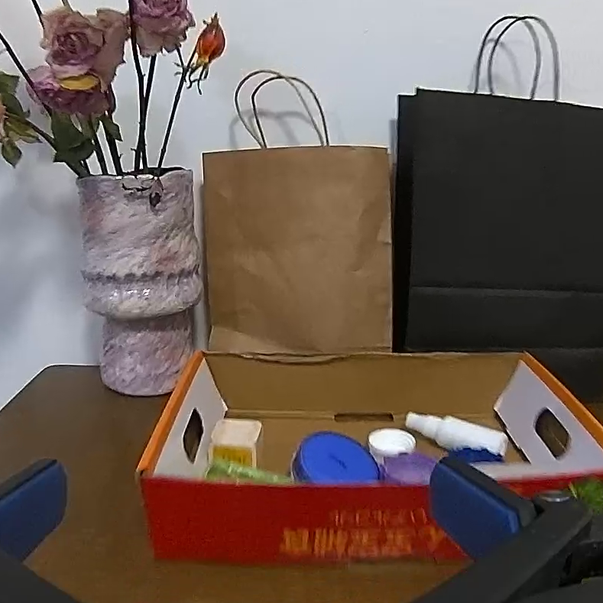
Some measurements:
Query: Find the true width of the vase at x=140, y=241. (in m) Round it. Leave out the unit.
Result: 0.12
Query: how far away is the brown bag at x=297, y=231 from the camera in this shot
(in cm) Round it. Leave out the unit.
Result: 60
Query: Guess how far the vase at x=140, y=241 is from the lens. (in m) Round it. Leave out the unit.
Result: 0.56
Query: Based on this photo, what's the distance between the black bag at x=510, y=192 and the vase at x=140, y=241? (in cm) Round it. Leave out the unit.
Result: 38
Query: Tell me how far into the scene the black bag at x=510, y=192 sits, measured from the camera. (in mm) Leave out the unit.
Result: 525
